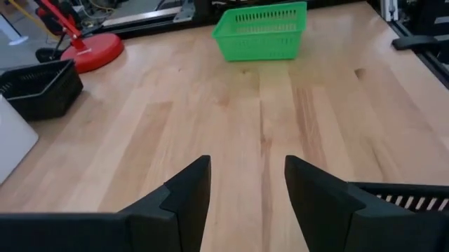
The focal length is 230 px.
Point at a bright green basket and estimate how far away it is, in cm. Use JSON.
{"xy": [276, 19], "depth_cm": 43.6}
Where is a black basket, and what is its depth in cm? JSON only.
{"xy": [30, 83], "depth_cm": 46.1}
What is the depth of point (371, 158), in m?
0.241
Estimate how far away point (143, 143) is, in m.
0.322
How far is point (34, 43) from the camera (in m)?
3.223
